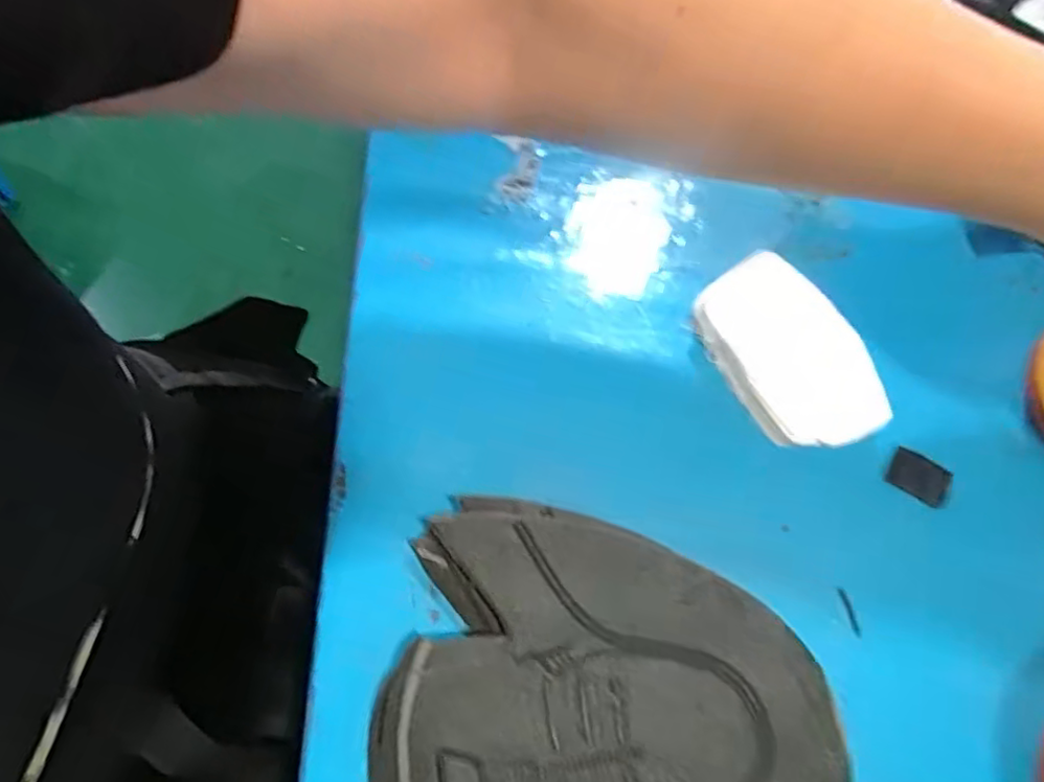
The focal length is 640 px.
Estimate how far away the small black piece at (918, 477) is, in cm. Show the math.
Edges: (889, 460), (949, 494)
True size ≈ 3.2 cm
Apparent size = √((949 − 889)² + (494 − 460)²) = 69 px
Depth = focal length × true size / apparent size = 640 × 3.2 / 69 = 29.7 cm
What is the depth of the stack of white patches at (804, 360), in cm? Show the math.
Edges: (732, 266), (852, 443)
True size ≈ 10.4 cm
Apparent size = √((852 − 732)² + (443 − 266)²) = 214 px
Depth = focal length × true size / apparent size = 640 × 10.4 / 214 = 31.1 cm
